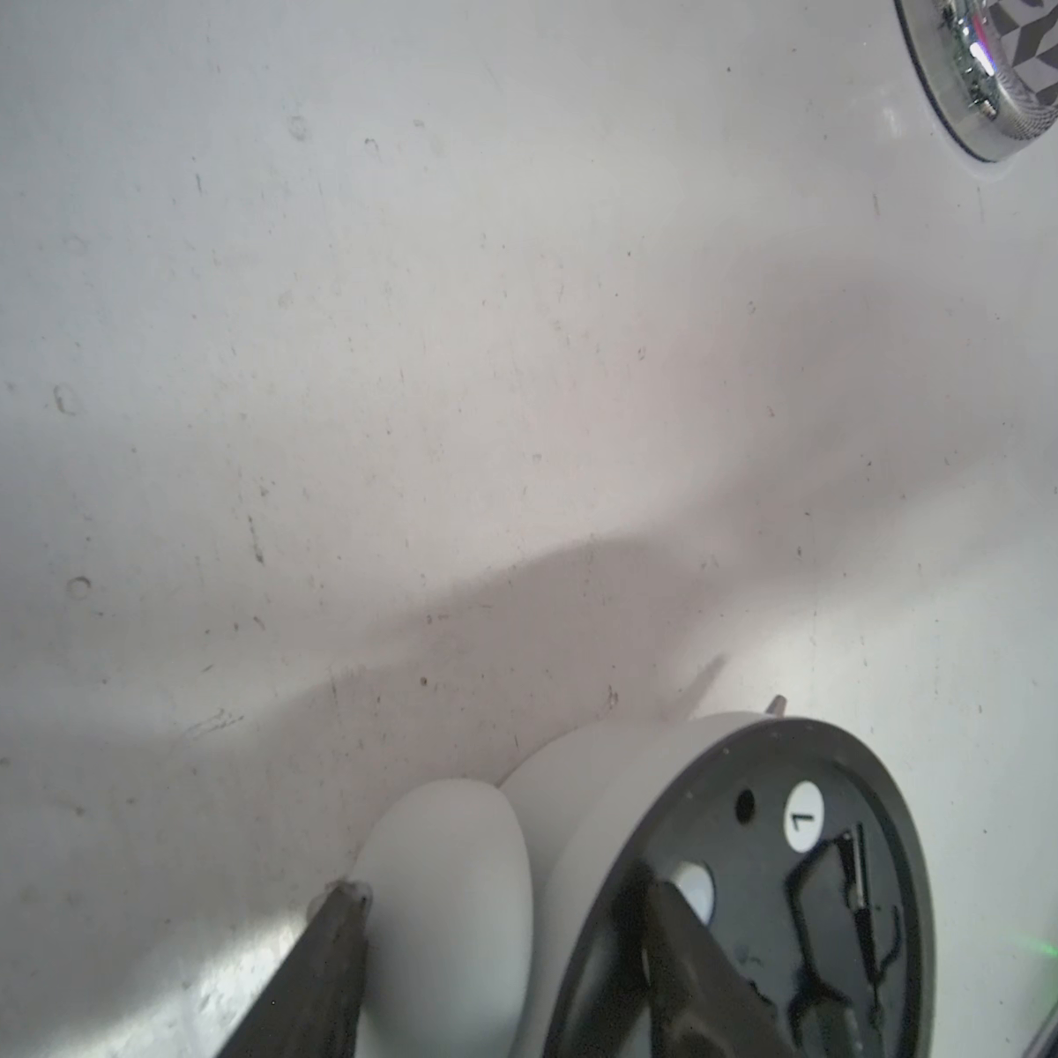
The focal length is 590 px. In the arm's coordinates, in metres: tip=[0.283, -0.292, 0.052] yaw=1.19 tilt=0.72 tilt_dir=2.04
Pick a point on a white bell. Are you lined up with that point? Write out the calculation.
White bell: at (436, 933)
Going straight down, the gripper lands at: (451, 884)
Gap right in the picture ≈ -0.006 m
Gap up in the picture ≈ -0.003 m
Picture right, in the arm's axes = (cos(yaw), sin(yaw)) = (cos(1.19), sin(1.19)) = (0.372, 0.928)
Picture up, in the arm's axes = (-sin(yaw), cos(yaw)) = (-0.928, 0.372)
Move = gap right × picture right + gap up × picture up = -0.006 × (0.372, 0.928) + (-0.003) × (-0.928, 0.372) = (0.001, -0.007) m
Goal = tip + move = (0.283, -0.292) + (0.001, -0.007) = (0.284, -0.299) m
Length of the move = √(0.001² + (-0.007)²) = 0.007 m
Lined up (within 0.02 m)? 0.007 < 0.02, so yes
